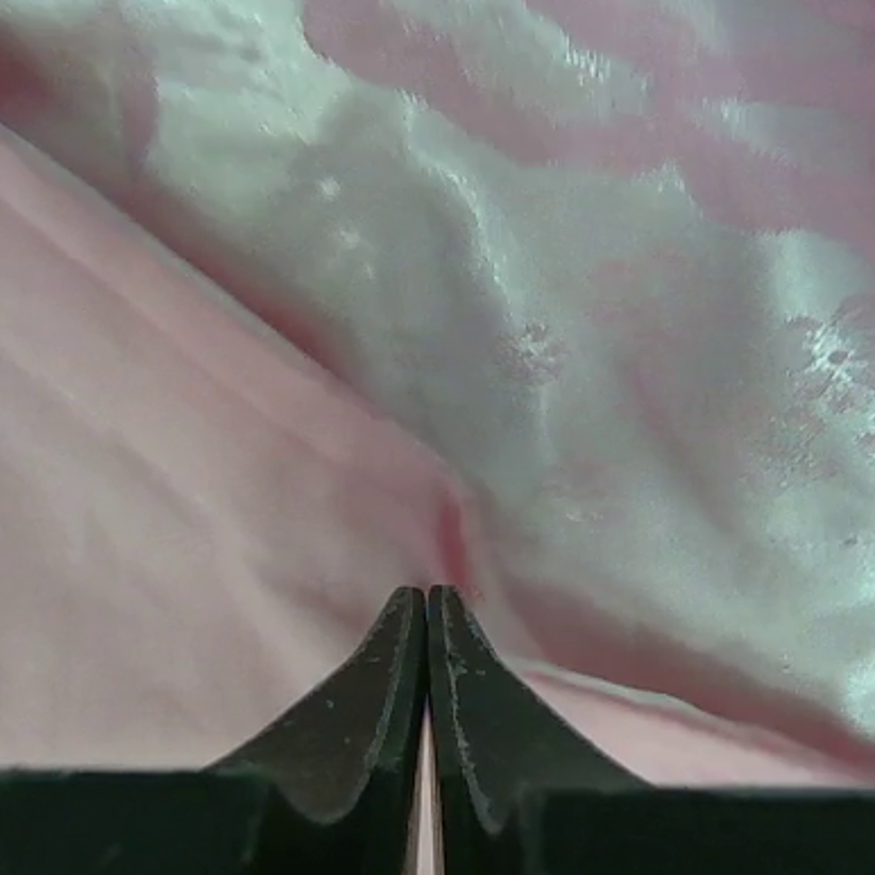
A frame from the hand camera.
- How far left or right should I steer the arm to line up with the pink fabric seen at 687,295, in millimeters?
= right: 42
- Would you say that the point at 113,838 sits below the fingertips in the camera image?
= yes
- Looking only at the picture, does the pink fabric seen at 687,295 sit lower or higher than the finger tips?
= higher
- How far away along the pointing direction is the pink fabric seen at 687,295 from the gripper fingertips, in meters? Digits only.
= 0.033
